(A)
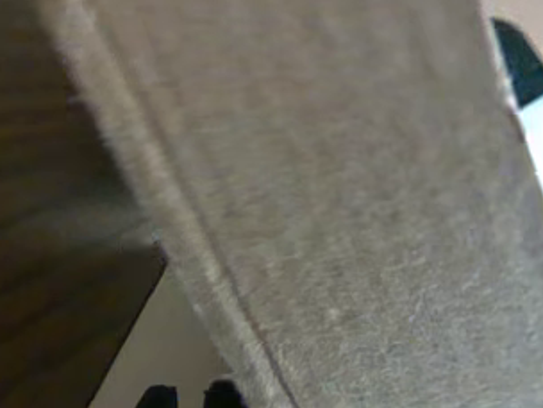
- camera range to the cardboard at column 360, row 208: 7.5 cm
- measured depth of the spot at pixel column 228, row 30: 6.6 cm
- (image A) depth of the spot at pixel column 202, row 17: 6.5 cm
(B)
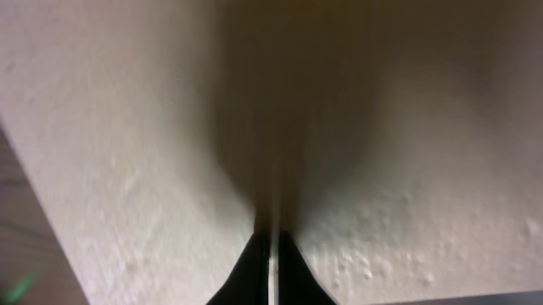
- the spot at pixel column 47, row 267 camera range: 26.4 cm
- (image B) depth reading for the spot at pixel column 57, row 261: 26.1 cm
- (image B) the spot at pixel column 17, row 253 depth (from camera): 25.7 cm
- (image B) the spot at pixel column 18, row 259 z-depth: 26.1 cm
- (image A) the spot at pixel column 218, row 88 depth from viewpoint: 6.8 cm
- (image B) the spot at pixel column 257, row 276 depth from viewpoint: 6.3 cm
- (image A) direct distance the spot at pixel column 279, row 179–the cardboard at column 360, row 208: 1.1 cm
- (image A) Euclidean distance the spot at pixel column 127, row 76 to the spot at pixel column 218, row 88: 1.1 cm
